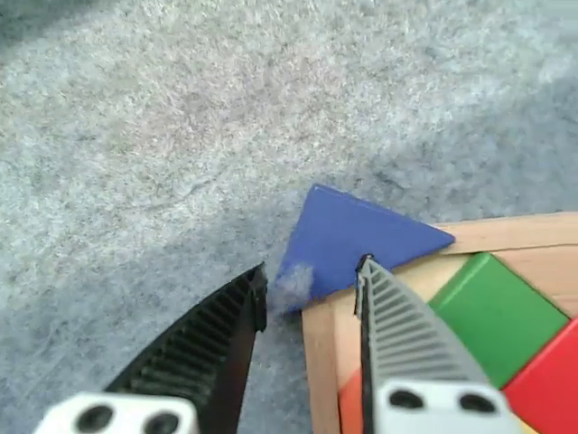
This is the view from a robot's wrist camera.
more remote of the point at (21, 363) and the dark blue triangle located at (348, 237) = The point at (21, 363)
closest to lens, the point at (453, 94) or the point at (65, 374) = The point at (453, 94)
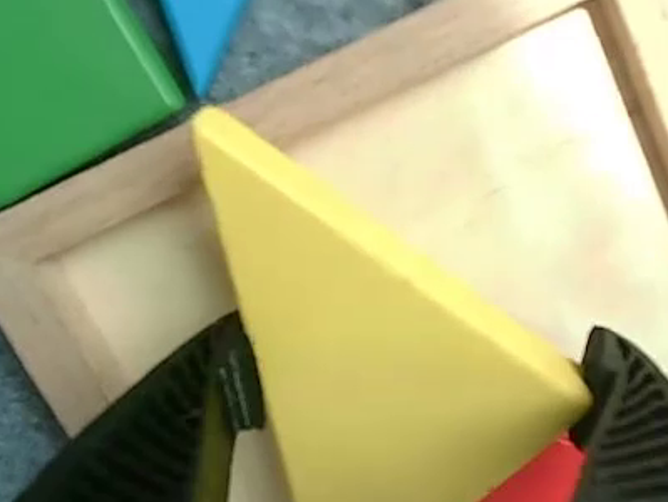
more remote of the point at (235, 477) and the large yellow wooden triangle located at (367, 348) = The point at (235, 477)
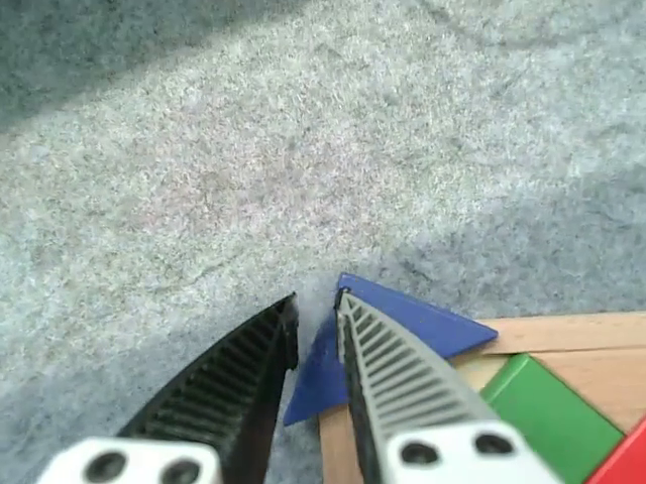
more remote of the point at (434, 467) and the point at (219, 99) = The point at (219, 99)
